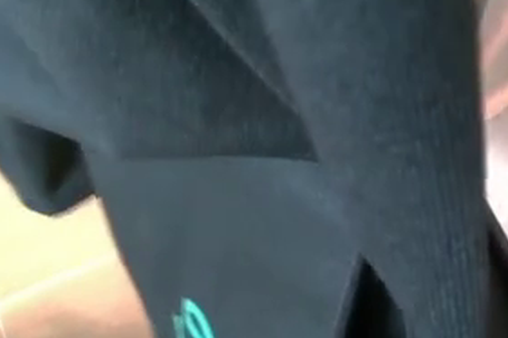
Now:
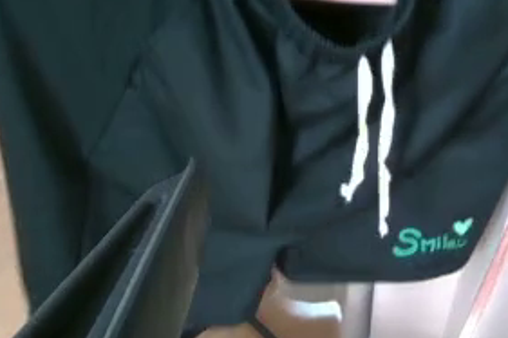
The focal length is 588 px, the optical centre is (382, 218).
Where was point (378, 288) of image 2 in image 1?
hidden
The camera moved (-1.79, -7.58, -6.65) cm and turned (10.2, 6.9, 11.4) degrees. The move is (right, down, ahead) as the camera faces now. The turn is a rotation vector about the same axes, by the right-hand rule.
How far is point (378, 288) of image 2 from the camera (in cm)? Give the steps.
Match in image 1: hidden, so can't triangulate
Depth ≈ 107.9 cm
